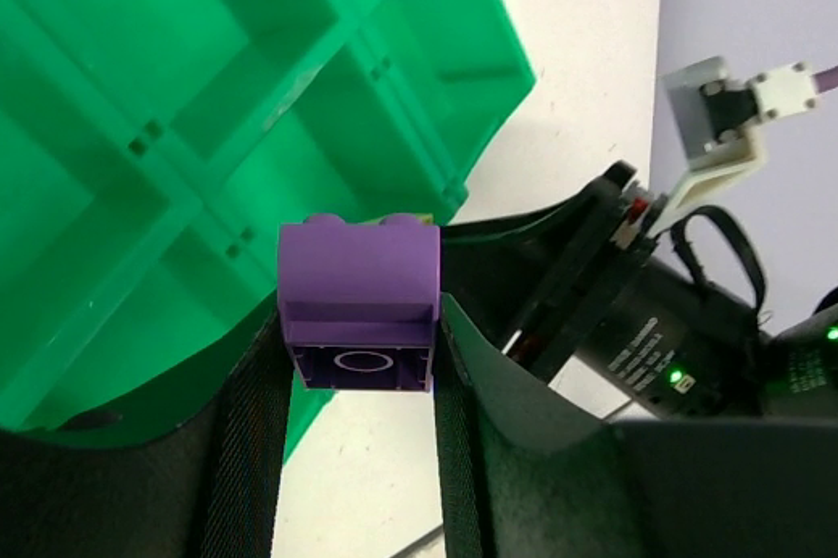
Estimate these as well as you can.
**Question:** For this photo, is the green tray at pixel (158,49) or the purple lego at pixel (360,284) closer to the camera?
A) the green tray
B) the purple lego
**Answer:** B

